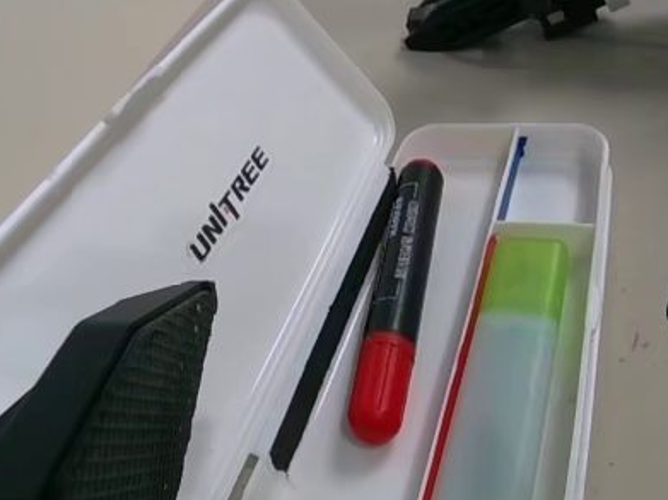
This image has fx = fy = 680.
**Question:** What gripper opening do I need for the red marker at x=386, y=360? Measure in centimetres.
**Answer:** 1.5cm, roughly.

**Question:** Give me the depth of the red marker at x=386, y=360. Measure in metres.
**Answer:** It's 0.196m away.

